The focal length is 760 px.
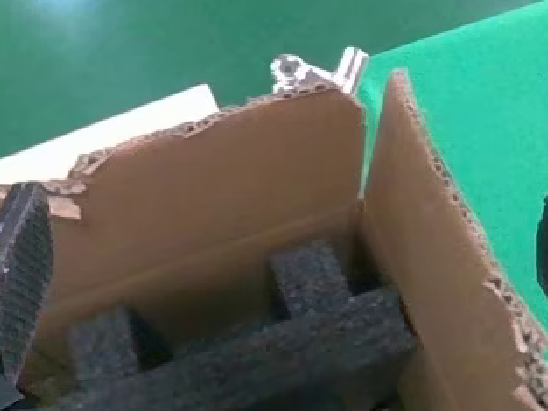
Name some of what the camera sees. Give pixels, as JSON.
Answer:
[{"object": "carton", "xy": [202, 191]}]

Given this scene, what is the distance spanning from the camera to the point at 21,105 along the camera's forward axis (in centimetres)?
57.6

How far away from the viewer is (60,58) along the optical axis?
23.10 inches

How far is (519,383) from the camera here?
1.023 ft

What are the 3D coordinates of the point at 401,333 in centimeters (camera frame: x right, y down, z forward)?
(6.9, 6.9, 42.2)

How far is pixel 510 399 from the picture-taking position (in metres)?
0.324

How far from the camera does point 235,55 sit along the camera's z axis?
0.583 metres

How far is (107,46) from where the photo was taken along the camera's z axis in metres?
0.589

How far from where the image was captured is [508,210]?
0.527m

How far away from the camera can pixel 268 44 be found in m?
0.584
